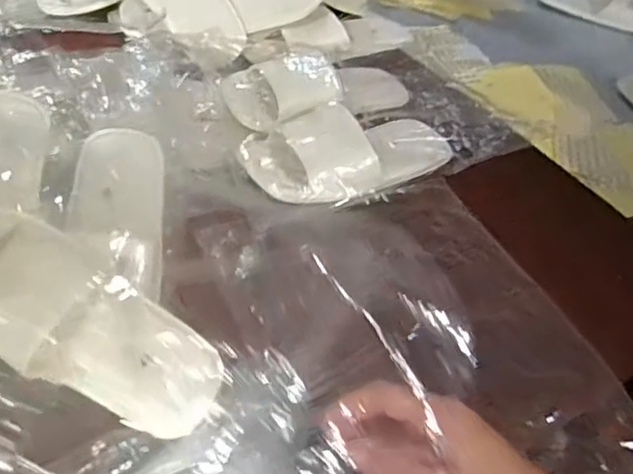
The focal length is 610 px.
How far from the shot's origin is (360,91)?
79.4 cm

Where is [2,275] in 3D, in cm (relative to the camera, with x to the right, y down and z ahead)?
(-23.0, 2.9, 42.4)

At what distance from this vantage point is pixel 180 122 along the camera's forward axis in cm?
62.8

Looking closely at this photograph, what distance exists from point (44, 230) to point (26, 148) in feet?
0.34

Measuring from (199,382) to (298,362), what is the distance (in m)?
0.10

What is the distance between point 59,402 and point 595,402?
43.2 centimetres

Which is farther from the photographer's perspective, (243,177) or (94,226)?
(243,177)

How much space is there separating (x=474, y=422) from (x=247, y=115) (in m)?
0.44

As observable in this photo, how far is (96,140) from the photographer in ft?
1.76

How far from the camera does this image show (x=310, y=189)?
626 mm

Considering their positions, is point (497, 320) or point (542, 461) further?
point (497, 320)

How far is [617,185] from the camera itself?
990 millimetres

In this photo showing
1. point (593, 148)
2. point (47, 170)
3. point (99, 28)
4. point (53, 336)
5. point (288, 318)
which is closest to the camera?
point (53, 336)

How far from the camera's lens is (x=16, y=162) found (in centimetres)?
49.8

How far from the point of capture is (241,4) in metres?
0.84

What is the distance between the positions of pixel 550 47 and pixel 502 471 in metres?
1.26

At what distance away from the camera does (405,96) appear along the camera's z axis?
80.8 centimetres

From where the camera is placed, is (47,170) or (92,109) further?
(92,109)

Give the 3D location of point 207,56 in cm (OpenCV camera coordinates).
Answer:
(-13.3, -21.9, 71.6)

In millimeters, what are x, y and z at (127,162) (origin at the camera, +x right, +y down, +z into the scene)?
(-175, -69, 543)

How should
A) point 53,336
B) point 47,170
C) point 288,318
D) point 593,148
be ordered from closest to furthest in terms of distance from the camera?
1. point 53,336
2. point 47,170
3. point 288,318
4. point 593,148

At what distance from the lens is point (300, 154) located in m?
0.65

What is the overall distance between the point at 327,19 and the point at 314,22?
0.059ft
